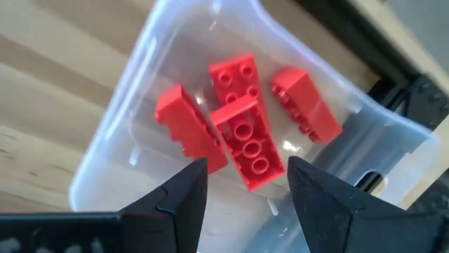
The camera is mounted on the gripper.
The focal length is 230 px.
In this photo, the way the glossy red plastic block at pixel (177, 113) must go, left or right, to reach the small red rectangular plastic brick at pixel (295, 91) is right.
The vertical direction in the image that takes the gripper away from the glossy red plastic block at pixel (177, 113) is down.
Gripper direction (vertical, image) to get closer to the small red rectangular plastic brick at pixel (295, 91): up.
